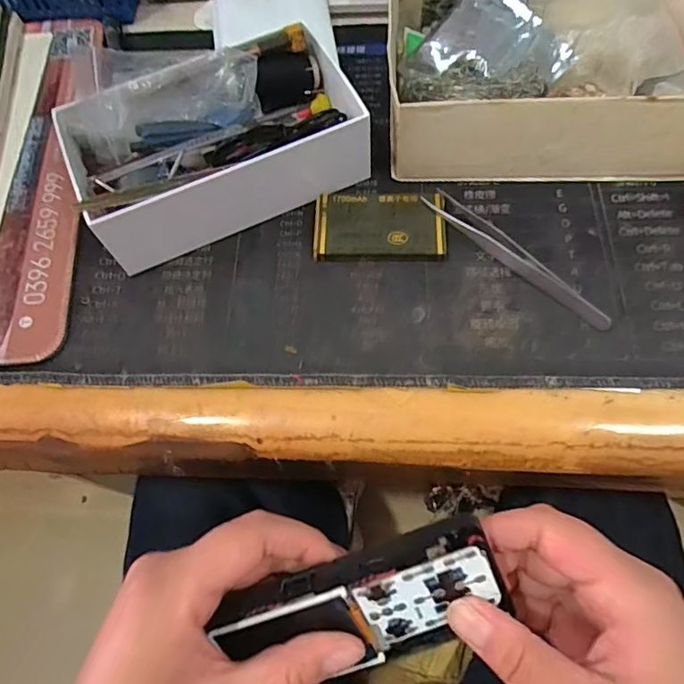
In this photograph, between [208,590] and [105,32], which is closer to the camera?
[208,590]

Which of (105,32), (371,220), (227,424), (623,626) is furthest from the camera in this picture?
(105,32)

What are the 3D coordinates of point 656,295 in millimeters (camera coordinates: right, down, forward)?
(181, -27, 302)

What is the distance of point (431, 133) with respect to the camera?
1.002 ft

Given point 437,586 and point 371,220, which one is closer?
point 437,586

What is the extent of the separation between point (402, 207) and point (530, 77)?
109mm

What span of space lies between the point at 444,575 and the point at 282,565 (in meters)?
0.07

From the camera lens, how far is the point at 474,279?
31.2 cm

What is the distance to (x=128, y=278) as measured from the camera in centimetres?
32.7

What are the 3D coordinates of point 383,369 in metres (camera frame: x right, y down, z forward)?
(0.023, 0.015, 0.292)

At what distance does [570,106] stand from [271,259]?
7.57 inches

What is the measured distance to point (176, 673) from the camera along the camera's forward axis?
0.607ft

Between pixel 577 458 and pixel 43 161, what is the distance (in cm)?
39.2

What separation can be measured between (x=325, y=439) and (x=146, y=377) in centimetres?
10.8

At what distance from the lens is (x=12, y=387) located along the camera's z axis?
301 millimetres

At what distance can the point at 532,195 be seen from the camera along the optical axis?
335mm

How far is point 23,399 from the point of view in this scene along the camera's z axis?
29.9 centimetres

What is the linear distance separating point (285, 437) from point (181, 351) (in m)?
0.08

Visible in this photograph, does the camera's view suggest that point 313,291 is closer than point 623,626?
No

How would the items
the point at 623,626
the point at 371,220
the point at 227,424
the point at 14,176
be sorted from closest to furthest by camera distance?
the point at 623,626, the point at 227,424, the point at 371,220, the point at 14,176

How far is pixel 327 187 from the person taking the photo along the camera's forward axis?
33.5cm

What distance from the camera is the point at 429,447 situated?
283mm

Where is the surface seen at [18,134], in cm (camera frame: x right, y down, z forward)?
(-23.1, -14.8, 37.7)
